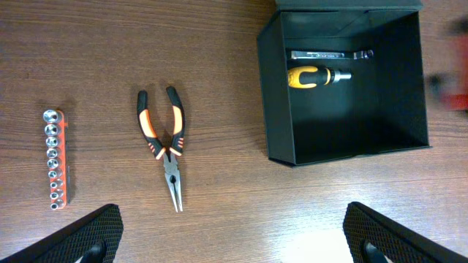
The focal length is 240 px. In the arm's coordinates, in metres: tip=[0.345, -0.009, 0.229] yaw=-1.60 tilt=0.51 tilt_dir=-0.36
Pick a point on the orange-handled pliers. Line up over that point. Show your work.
Orange-handled pliers: at (158, 149)
Going straight down, the gripper lands at: (202, 160)
Gap right in the image ≈ -0.057 m
Gap up in the image ≈ 0.015 m
Image right, in the arm's axes = (cos(yaw), sin(yaw)) = (cos(-1.60), sin(-1.60)) = (-0.029, -1.000)
Image up, in the arm's axes = (-sin(yaw), cos(yaw)) = (1.000, -0.029)
Move = gap right × image right + gap up × image up = -0.057 × (-0.029, -1.000) + 0.015 × (1.000, -0.029) = (0.017, 0.057) m
Target = tip + move = (0.345, -0.009) + (0.017, 0.057) = (0.362, 0.048) m
Distance to move = √(0.017² + 0.057²) = 0.059 m
Lined up before the move (within 0.02 m)? 0.059 ≥ 0.02, so no
